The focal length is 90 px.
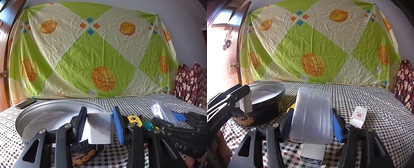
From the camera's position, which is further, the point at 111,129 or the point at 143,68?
the point at 143,68

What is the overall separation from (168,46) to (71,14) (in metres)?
0.878

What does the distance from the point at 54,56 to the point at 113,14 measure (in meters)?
0.514

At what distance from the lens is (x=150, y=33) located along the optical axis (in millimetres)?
567

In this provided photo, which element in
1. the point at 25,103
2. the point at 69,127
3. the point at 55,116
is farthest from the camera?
the point at 25,103

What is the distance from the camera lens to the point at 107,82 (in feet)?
1.793

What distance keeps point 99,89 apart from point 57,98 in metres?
0.286

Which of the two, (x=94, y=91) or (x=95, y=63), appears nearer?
(x=95, y=63)

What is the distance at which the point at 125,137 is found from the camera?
63mm

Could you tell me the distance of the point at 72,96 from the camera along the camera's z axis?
0.539m

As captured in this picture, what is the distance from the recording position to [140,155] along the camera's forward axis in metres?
0.039

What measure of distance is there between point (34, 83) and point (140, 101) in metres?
0.690

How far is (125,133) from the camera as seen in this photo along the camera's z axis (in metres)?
0.068

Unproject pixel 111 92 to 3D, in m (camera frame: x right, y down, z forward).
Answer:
(0.053, 0.057, 0.570)

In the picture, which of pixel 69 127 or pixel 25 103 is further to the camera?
pixel 25 103

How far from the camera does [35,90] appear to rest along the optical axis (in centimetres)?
44.4

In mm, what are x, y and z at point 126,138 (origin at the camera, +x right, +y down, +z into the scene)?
(20, 46, 62)

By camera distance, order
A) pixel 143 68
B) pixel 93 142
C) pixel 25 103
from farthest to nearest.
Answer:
1. pixel 143 68
2. pixel 25 103
3. pixel 93 142

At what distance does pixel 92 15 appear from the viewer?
46.3 centimetres

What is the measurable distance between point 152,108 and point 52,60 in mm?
550

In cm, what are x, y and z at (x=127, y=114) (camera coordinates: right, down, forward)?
(10.3, 12.9, 34.3)

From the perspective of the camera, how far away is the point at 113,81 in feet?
1.816

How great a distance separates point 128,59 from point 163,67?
1.142ft
